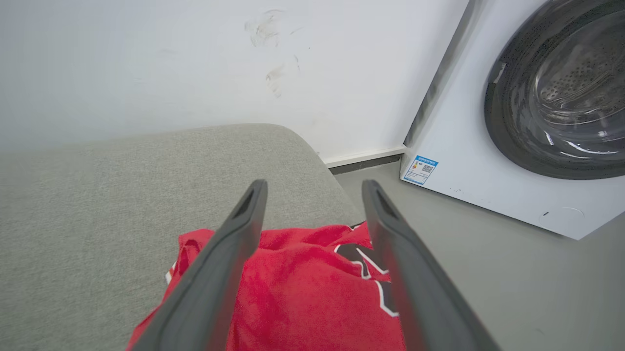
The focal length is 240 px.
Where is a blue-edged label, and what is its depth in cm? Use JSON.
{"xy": [422, 167], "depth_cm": 75.4}
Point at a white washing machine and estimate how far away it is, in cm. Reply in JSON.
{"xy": [515, 142], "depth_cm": 59.2}
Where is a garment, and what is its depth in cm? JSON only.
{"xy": [315, 305], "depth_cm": 15.3}
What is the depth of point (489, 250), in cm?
67.1
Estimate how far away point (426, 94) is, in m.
0.748
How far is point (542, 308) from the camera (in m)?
0.559
